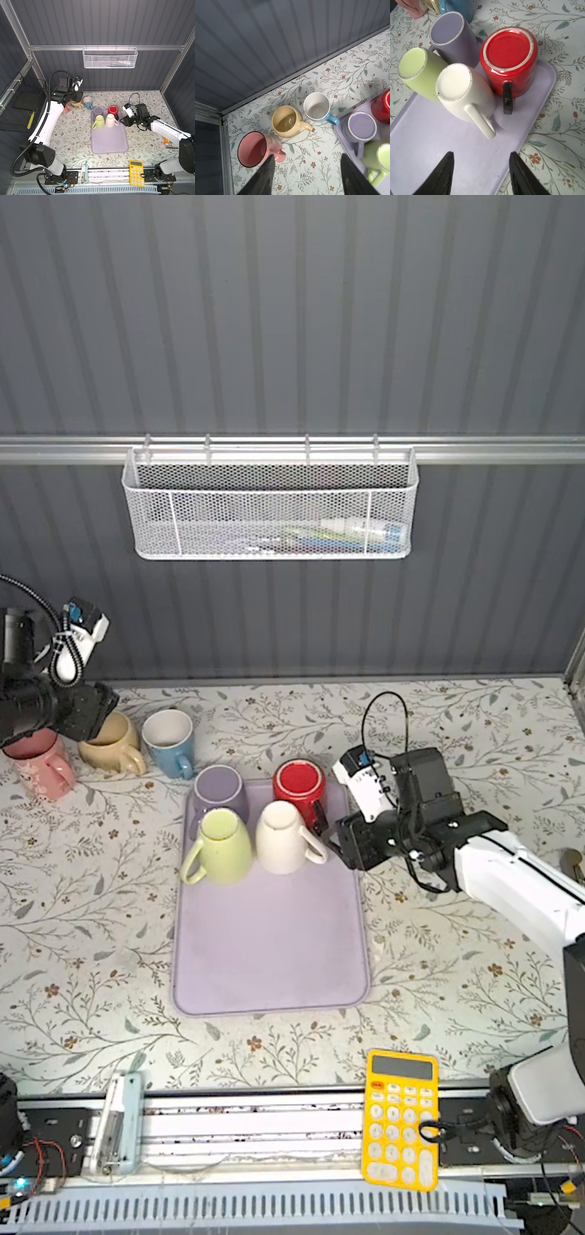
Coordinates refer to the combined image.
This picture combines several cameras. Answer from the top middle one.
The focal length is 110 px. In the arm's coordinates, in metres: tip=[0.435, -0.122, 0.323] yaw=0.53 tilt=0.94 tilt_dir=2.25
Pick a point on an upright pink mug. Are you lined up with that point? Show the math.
Upright pink mug: at (252, 149)
Where the gripper would land if lowered straight down: (325, 156)
Gap right in the image ≈ -0.229 m
Gap up in the image ≈ 0.021 m
Image right, in the arm's axes = (cos(yaw), sin(yaw)) = (cos(0.53), sin(0.53)) = (0.863, 0.506)
Image up, in the arm's axes = (-sin(yaw), cos(yaw)) = (-0.506, 0.863)
Move = gap right * image right + gap up * image up = -0.229 * (0.863, 0.506) + 0.021 * (-0.506, 0.863) = (-0.208, -0.098) m
Goal = tip + move = (0.435, -0.122) + (-0.208, -0.098) = (0.227, -0.220) m
Distance to move = sqrt((-0.208)^2 + (-0.098)^2) = 0.230 m
Lined up (within 0.02 m)? 0.230 >= 0.02, so no
